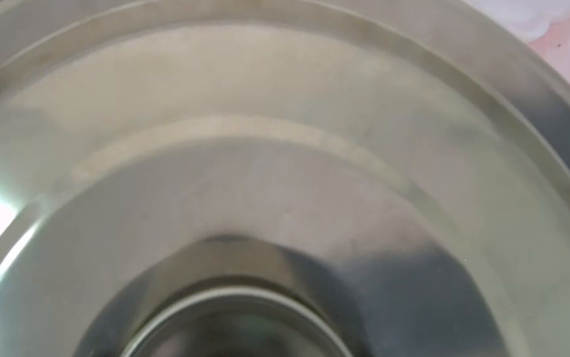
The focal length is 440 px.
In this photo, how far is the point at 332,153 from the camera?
4.97 inches

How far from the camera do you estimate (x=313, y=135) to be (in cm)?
12.6

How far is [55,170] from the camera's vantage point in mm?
114

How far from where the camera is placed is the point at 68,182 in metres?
0.11
